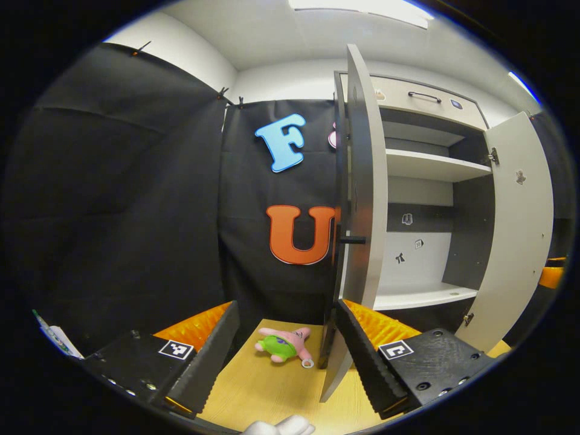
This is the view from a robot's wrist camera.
Estimate how far from the lens the spot at [180, 145] is. (in inches) approx. 23.9 inches
The spot at [422, 166] nearer to the lens than the spot at [286, 134]? yes
Can you tell how far the spot at [415, 299] is from the camera in inches? approx. 15.8 inches
Need to know the nearer one: the spot at [390, 287] or the spot at [261, 219]. the spot at [390, 287]
How far from the spot at [422, 166] is the spot at [286, 134] in inches? approx. 25.6 inches
From this vantage point, how far off is the spot at [142, 175] in inches? approx. 18.9 inches
distance from the spot at [180, 145] to the spot at [390, 287] in inches? approx. 39.0 inches
